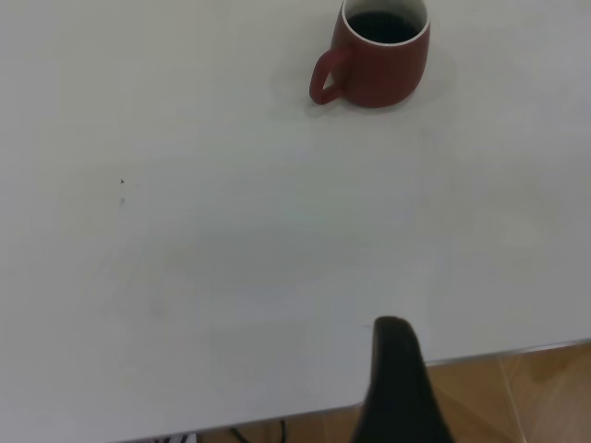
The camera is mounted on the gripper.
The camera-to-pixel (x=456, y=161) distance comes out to 55 centimetres.
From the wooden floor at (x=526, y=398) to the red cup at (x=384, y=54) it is 125 centimetres.
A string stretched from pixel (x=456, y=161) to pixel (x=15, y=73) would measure 46 centimetres.
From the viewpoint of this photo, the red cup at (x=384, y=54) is 51 centimetres away.
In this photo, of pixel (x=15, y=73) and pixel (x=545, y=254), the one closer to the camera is pixel (x=545, y=254).
